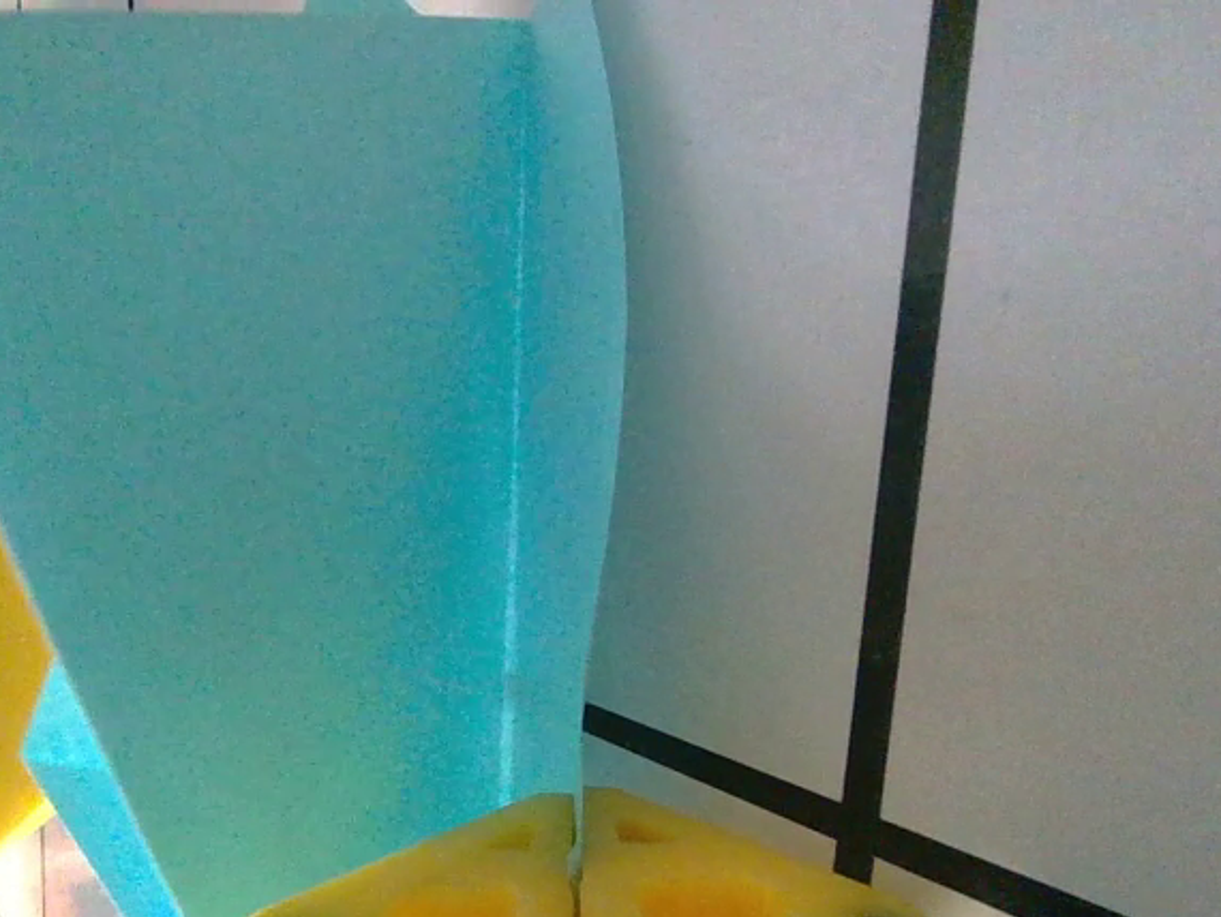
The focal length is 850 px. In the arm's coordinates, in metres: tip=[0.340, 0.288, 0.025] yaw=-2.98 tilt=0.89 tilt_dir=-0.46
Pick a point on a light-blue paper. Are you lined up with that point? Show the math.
Light-blue paper: at (262, 290)
Spot straight below the gripper: (643, 809)
Error right in the image ≈ -0.006 m
Error up in the image ≈ 0.057 m
Image right, in the arm's axes = (cos(yaw), sin(yaw)) = (cos(-2.98), sin(-2.98)) = (-0.987, -0.161)
Image up, in the arm's axes = (-sin(yaw), cos(yaw)) = (0.161, -0.987)
Move = error right × image right + error up × image up = -0.006 × (-0.987, -0.161) + 0.057 × (0.161, -0.987) = (0.015, -0.055) m
New position = tip + move = (0.340, 0.288) + (0.015, -0.055) = (0.355, 0.233) m
Length of the move = √(0.015² + (-0.055)²) = 0.057 m
Lined up (within 0.02 m)? 0.057 ≥ 0.02, so no
